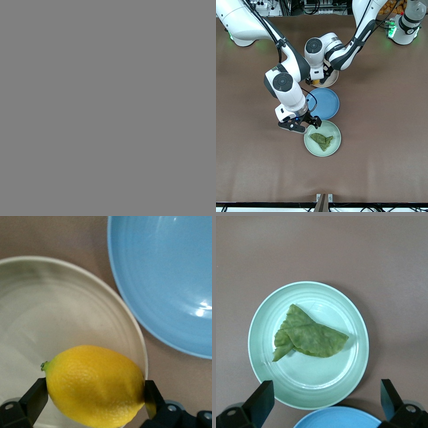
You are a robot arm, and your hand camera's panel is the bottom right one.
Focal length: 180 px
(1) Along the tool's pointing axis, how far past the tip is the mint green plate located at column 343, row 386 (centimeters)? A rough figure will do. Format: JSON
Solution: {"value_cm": 10}
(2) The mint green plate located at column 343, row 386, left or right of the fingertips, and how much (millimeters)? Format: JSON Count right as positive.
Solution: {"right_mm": 17}
